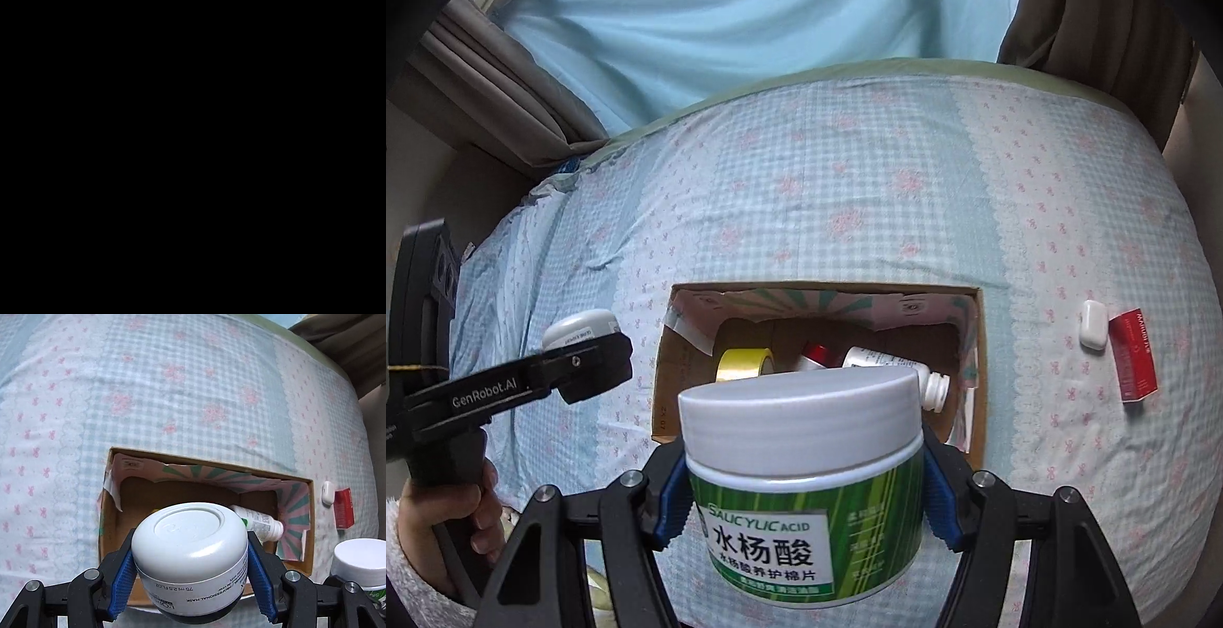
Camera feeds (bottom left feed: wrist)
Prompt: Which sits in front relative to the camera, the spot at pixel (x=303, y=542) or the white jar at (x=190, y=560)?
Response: Looks like the white jar at (x=190, y=560).

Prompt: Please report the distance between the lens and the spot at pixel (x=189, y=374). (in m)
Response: Somewhere near 0.384m.

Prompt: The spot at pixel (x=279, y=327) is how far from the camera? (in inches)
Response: About 21.6in from the camera.

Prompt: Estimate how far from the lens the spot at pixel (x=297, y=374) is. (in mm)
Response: 507mm from the camera.

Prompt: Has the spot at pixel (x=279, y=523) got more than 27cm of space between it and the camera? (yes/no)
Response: yes

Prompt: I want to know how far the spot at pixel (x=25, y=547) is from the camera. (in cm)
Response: Maybe 23.2cm.

